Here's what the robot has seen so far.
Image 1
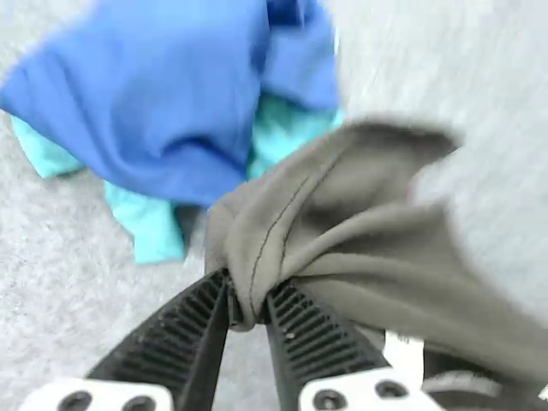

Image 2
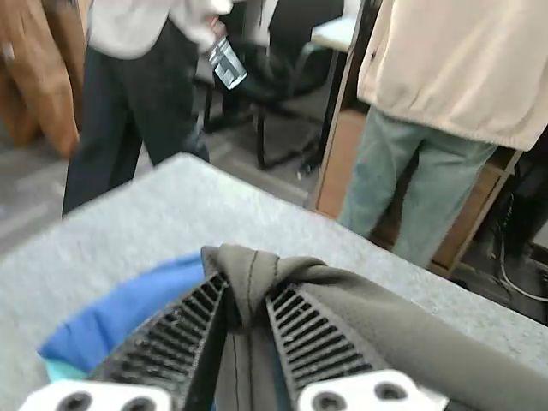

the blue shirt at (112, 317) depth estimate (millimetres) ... 415
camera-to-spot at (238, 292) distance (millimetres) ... 117
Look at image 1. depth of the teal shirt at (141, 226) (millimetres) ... 285
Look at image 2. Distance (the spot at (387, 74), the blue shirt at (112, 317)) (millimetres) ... 801
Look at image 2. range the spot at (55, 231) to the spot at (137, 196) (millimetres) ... 139
